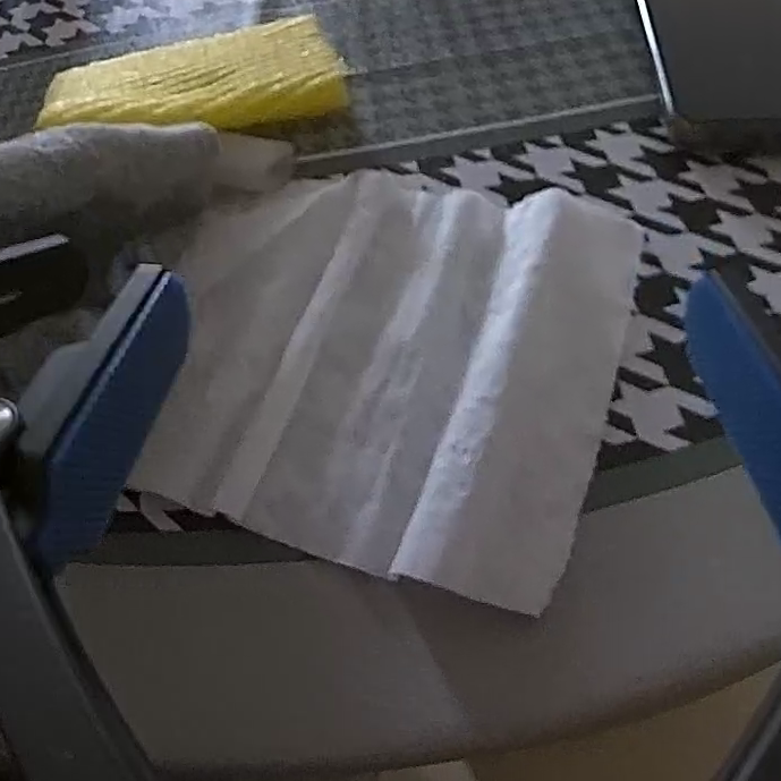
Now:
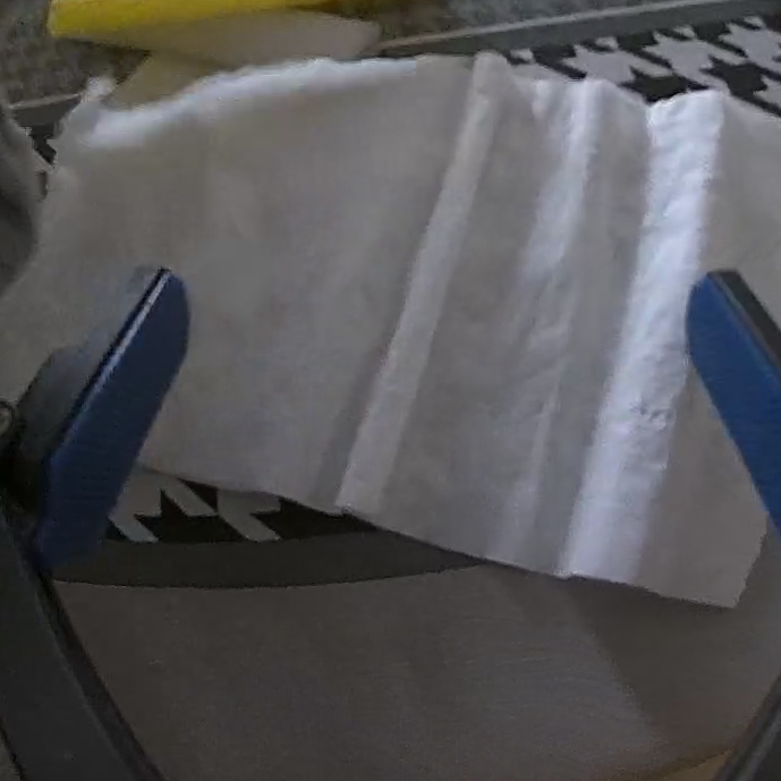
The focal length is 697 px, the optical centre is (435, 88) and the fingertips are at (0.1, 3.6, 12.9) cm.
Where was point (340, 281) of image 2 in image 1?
[233, 349]
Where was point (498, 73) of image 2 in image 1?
[380, 185]
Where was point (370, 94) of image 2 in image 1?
[271, 206]
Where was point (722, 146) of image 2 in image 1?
[552, 238]
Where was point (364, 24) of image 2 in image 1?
[279, 144]
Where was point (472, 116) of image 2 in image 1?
[351, 223]
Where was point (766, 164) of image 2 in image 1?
[599, 252]
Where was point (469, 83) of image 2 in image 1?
[355, 195]
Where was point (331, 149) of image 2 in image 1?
[235, 249]
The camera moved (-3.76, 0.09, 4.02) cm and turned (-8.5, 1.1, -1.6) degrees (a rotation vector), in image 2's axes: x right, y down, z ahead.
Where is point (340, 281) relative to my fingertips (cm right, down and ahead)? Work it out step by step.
Match in image 1: (233, 349)
Lens distortion: too large to triangulate
Depth by eye ≈ 14.1 cm
Right of the camera = (x − centre x) × depth / focal length = (340 − 435) × 14.1 / 697 = -1.9 cm
Down from the camera = (y − centre y) × depth / focal length = (281 − 88) × 14.1 / 697 = 3.9 cm
From the fingertips = (right, down, depth) − fingertips = (-1.9, 3.9, 14.1) − (0.1, 3.6, 12.9) = (-2.0, 0.3, 1.2) cm
Would closing now pinch that exact spot? maybe
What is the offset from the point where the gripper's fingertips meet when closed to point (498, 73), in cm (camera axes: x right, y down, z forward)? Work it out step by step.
Match in image 1: (380, 185)
Lens distortion: small
Without the rotation = (380, 185) rotated by (8.5, -1.1, 1.6) degrees = (366, 79)
Shift in x = 366 − 498 = -132 px
Pixels from centre = 366 − 435 = -69 px
Depth = (focal length × move right − pixels from centre × move ahead) / shift = (697 × (-3.76) − (-69) × 4.02) / (-132) = (-2620.72 − (-277.38)) / (-132) = -2343.34 / (-132) = 17.8 cm
Right of the camera = (x − centre x) × depth / focal length = (498 − 435) × 17.8 / 697 = 1.6 cm
Down from the camera = (y − centre y) × depth / focal length = (73 − 88) × 17.8 / 697 = -0.4 cm
From the fingertips = (right, down, depth) − fingertips = (1.6, -0.4, 17.8) − (0.1, 3.6, 12.9) = (1.5, -4.0, 4.9) cm
Would closing now pinch that exact spot? no
